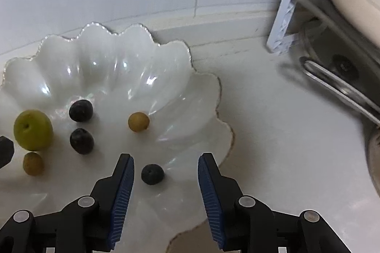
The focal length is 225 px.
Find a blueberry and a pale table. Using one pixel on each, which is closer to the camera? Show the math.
Blueberry: at (153, 173), depth: about 21.0 cm
Pale table: at (290, 140), depth: about 25.1 cm
Depths: 21.0 < 25.1
Answer: blueberry
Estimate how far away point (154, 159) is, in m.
0.230
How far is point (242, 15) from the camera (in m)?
0.332
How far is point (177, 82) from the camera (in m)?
0.248
